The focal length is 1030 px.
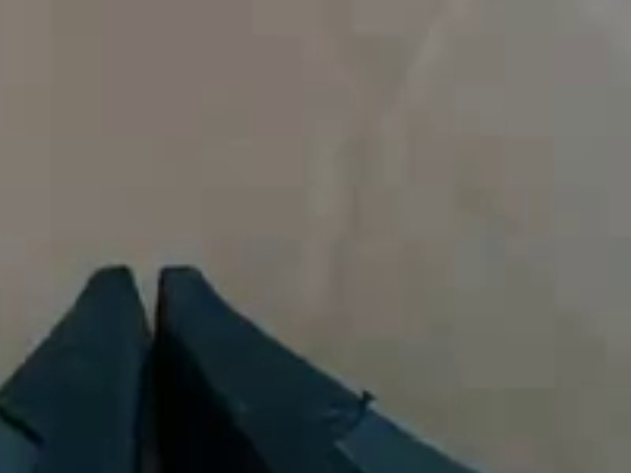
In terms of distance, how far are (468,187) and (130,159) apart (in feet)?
0.15

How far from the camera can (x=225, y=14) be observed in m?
0.16

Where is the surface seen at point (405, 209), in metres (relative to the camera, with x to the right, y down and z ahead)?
(0.011, -0.004, 0.146)

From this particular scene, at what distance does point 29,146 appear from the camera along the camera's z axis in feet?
0.49

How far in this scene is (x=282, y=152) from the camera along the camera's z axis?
148 millimetres

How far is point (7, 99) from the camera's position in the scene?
15.1cm

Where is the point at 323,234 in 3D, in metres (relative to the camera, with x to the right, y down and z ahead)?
(0.000, 0.000, 0.144)

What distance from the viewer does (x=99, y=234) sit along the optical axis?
5.70 inches

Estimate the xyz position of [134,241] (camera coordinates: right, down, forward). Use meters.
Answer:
(-0.026, 0.001, 0.145)

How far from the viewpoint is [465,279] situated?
0.469ft

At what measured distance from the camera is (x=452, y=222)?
0.478 feet

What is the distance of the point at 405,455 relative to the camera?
2.85 inches

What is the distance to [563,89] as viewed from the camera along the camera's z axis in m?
0.15

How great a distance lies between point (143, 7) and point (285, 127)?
30 millimetres
